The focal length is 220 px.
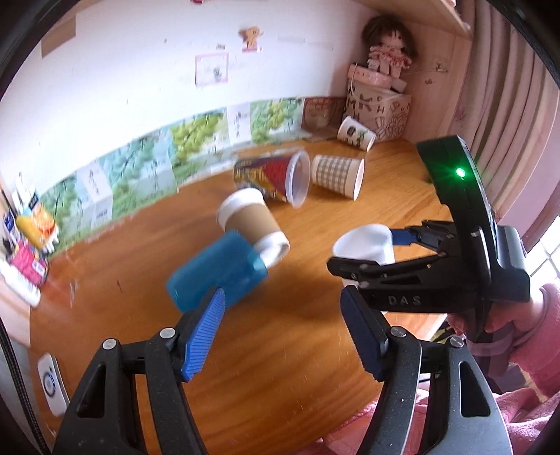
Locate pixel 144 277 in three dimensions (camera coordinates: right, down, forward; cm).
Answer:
(-19.4, 6.1, 25.7)

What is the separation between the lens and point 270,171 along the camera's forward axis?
0.31m

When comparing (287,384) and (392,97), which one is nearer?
(287,384)

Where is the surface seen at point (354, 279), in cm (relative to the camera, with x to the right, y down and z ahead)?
(5.9, 3.6, 16.3)

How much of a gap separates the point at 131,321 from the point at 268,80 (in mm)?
540

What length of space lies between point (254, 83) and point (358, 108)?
1.013 feet

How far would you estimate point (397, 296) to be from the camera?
11.7 cm

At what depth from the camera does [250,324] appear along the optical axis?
227mm

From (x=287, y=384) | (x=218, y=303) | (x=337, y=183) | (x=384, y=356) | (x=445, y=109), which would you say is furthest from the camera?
(x=445, y=109)

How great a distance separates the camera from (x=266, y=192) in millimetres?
333

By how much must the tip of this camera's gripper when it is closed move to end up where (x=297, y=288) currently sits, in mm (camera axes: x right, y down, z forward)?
(21, 32, 129)

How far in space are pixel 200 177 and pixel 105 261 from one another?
0.807 ft

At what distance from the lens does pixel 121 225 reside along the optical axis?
0.32 m

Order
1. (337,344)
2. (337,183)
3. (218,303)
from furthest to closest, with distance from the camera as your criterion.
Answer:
1. (337,183)
2. (337,344)
3. (218,303)

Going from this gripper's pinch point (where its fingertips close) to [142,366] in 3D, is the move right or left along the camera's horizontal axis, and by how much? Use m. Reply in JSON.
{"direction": "left", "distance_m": 0.052}

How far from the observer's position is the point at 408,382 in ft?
0.15

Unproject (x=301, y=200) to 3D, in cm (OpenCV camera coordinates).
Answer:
(3.6, -5.7, 36.1)

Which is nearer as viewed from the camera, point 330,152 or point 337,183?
point 337,183

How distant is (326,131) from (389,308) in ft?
1.85

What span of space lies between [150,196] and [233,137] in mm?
243

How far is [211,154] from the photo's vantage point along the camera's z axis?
0.46 metres

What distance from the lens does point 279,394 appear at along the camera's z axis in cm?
17.6

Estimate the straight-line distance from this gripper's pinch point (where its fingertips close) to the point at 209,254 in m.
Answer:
0.12

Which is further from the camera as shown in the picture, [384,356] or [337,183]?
[337,183]

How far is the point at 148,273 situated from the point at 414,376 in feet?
1.03

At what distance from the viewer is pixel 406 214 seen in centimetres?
35.5

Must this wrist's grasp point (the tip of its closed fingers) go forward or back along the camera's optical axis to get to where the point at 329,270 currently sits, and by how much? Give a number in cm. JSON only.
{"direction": "forward", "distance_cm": 6.0}
